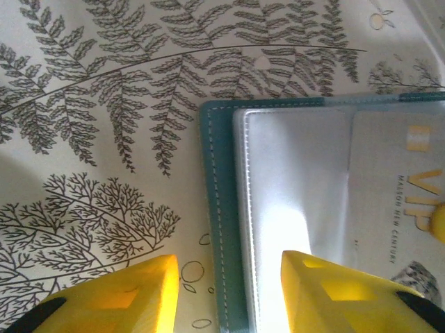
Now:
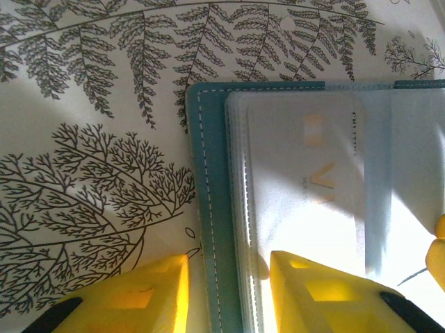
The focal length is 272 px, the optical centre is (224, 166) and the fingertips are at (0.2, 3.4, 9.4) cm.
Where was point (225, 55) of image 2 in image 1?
[199, 100]
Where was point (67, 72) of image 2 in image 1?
[54, 130]
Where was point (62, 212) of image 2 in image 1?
[54, 250]
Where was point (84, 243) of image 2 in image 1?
[74, 276]
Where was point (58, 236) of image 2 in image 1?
[50, 272]
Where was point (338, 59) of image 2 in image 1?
[316, 90]
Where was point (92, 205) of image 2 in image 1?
[80, 243]
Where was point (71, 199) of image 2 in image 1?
[61, 239]
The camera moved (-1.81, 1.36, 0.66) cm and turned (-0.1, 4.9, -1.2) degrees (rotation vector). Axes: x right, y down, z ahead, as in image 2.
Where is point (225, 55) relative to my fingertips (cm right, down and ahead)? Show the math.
In image 1: (199, 100)
Lens distortion: small
Without the rotation = (199, 100) rotated by (0.1, -4.9, 1.2) degrees = (177, 98)
Parallax in x = 177 - 225 = -48 px
Pixels from centre = 177 - 224 = -47 px
Depth = (focal length * move right - pixels from centre * move ahead) / parallax = (272 * (-1.81) - (-47) * 0.66) / (-48) = (-492.32 - (-31.02)) / (-48) = -461.3 / (-48) = 9.6 cm
Right of the camera = (x - centre x) * depth / focal length = (225 - 224) * 9.6 / 272 = 0.0 cm
Down from the camera = (y - centre y) * depth / focal length = (55 - 166) * 9.6 / 272 = -3.9 cm
From the fingertips = (right, down, depth) - fingertips = (0.0, -3.9, 9.6) - (0.2, 3.4, 9.4) = (-0.2, -7.3, 0.2) cm
Between the fingers? no
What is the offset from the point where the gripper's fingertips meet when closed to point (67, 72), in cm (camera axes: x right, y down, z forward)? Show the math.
In image 1: (54, 130)
Lens distortion: small
Without the rotation = (54, 130) rotated by (0.1, -4.9, 1.2) degrees = (21, 123)
Parallax in y = 123 - 72 = 51 px
Pixels from centre = 123 - 166 = -43 px
Depth = (focal length * move down - pixels from centre * move ahead) / parallax = (272 * 1.36 - (-43) * 0.66) / 51 = (369.92 - (-28.38)) / 51 = 398.3 / 51 = 7.8 cm
Right of the camera = (x - centre x) * depth / focal length = (67 - 224) * 7.8 / 272 = -4.5 cm
Down from the camera = (y - centre y) * depth / focal length = (72 - 166) * 7.8 / 272 = -2.7 cm
From the fingertips = (right, down, depth) - fingertips = (-4.5, -2.7, 7.8) - (0.2, 3.4, 9.4) = (-4.7, -6.1, -1.6) cm
Between the fingers? no
